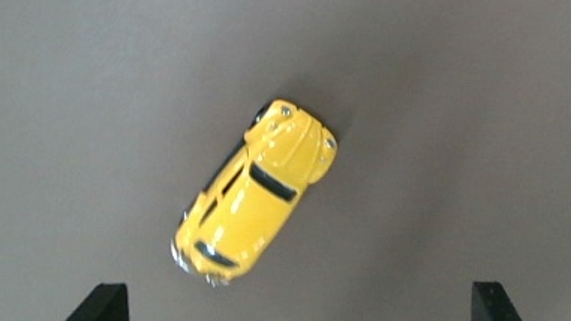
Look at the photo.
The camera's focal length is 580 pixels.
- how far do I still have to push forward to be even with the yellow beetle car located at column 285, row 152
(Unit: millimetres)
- 152 mm
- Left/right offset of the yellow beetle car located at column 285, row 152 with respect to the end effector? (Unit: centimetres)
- Left by 1.9 cm
